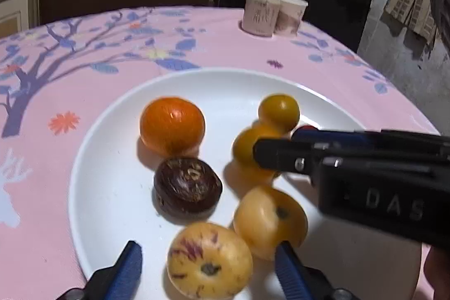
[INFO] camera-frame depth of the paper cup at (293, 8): 39.5 centimetres
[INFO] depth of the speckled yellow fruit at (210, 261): 10.8 centimetres
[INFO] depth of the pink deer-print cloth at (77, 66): 28.2 centimetres
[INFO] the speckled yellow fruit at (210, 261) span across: 4.0 centimetres
